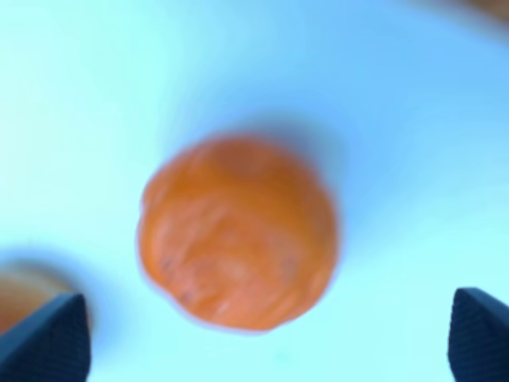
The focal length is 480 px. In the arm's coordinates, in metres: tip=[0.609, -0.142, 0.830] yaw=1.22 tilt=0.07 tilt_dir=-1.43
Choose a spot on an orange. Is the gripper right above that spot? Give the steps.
Orange: at (238, 251)
Where the gripper would land: (268, 202)
Error right in the image ~ -0.011 m
Error up in the image ~ -0.018 m
Image right, in the arm's axes = (cos(yaw), sin(yaw)) = (cos(1.22), sin(1.22)) = (0.344, 0.939)
Image up, in the arm's axes = (-sin(yaw), cos(yaw)) = (-0.939, 0.344)
Move = error right * image right + error up * image up = -0.011 * (0.344, 0.939) + (-0.018) * (-0.939, 0.344) = (0.013, -0.017) m
Goal = tip + move = (0.609, -0.142) + (0.013, -0.017) = (0.622, -0.159) m
Length of the move = sqrt(0.013**2 + (-0.017)**2) = 0.021 m
Lined up (within 0.02 m)? 0.021 >= 0.02, so no
